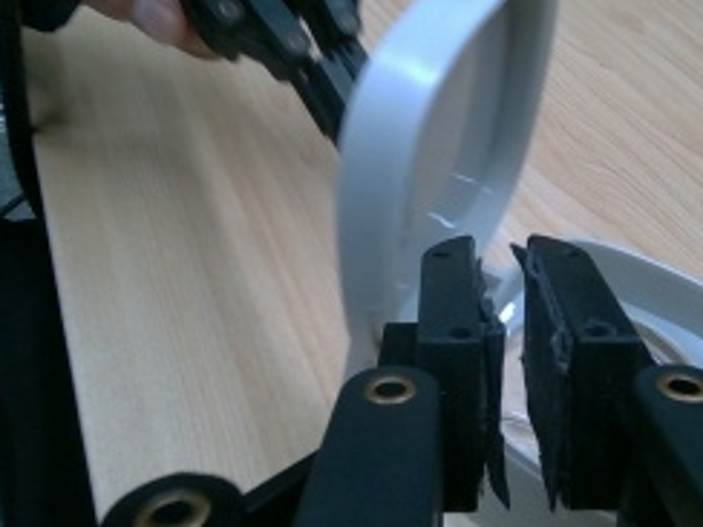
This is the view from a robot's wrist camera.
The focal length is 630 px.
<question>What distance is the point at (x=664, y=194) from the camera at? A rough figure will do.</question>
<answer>about 34 cm</answer>
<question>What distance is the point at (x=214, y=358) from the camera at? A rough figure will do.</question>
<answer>about 26 cm</answer>
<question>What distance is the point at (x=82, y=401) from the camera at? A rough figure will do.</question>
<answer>about 25 cm</answer>
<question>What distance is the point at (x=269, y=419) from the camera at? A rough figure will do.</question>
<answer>about 25 cm</answer>
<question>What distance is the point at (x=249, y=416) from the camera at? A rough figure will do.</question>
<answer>about 25 cm</answer>
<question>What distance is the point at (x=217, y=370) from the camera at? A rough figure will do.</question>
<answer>about 26 cm</answer>
